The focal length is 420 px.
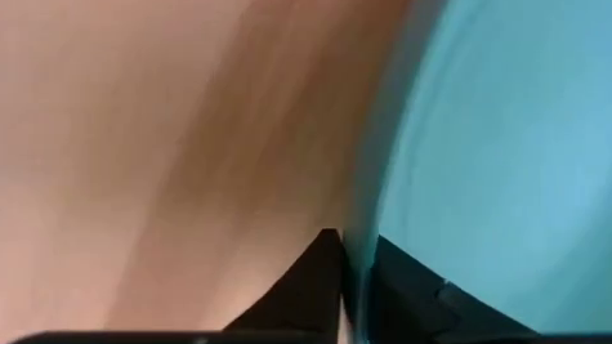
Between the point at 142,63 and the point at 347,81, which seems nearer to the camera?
the point at 142,63

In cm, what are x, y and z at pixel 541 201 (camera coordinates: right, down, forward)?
(8.9, 1.1, 15.5)

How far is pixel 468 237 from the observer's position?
14.5cm

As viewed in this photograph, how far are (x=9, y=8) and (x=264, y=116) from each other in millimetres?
56

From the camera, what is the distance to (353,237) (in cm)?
9.9

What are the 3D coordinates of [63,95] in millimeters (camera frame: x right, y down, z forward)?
(-49, -15, 85)

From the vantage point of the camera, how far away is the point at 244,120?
10.6 cm

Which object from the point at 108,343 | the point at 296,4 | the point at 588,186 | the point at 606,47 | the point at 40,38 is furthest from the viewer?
the point at 588,186

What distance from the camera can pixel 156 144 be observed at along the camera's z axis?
9.8 cm

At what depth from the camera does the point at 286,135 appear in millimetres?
114

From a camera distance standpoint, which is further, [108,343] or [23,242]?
[23,242]

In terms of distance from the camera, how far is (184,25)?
92 mm

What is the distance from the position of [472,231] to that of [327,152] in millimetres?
62

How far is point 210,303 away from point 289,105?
0.061 m

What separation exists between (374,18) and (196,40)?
49mm

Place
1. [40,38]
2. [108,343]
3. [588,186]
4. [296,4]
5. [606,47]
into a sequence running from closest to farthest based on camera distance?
[108,343], [40,38], [296,4], [606,47], [588,186]

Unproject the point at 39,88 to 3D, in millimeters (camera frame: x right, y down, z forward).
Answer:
(-53, -17, 83)

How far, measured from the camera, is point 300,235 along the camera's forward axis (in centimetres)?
12.9

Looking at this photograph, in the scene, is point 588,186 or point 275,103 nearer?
point 275,103

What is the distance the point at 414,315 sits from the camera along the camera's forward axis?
6.7cm

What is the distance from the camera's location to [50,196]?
3.57 inches

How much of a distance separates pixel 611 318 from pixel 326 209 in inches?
6.37

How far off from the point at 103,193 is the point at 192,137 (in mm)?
24
